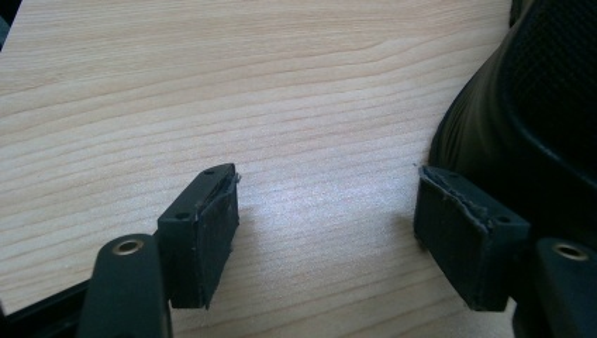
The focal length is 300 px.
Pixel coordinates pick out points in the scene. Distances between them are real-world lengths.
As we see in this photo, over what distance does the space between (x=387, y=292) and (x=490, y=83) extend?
0.231ft

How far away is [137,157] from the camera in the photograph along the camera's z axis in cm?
12.2

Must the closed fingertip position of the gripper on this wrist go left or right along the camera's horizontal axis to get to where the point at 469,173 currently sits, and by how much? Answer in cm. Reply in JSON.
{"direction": "right", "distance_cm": 3.8}

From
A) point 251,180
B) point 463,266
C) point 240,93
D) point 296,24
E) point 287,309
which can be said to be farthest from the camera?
point 296,24

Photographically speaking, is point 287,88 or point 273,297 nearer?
point 273,297

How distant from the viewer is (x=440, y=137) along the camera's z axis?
0.118m

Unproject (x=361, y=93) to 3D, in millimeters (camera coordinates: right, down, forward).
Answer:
(28, -35, 139)

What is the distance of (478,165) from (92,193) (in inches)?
5.16

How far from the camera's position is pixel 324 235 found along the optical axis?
0.107 meters

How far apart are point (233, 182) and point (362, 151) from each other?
0.059 metres

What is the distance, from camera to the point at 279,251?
0.104 metres

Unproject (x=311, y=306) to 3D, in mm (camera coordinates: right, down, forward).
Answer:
(4, 43, 95)

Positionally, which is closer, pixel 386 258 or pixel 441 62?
pixel 386 258

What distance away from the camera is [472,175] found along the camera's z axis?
83 millimetres

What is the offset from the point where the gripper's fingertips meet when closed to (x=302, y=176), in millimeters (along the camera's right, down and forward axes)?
(-8, -3, 6)

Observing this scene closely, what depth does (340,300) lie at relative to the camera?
0.096 m

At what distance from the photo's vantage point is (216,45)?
6.08 inches

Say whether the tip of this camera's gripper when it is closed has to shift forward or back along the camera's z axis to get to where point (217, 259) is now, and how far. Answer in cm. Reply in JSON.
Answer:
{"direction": "back", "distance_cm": 3.6}

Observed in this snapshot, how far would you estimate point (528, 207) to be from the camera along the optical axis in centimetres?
7.0

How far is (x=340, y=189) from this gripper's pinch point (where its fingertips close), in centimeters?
0.7

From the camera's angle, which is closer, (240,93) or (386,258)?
(386,258)

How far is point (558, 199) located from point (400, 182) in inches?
1.97

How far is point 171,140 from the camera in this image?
12.6cm

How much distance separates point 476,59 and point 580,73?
91mm

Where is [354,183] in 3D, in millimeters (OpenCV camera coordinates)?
(21, 5, 117)

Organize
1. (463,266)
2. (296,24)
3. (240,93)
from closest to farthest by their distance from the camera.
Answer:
1. (463,266)
2. (240,93)
3. (296,24)

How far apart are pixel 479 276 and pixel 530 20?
0.073 metres
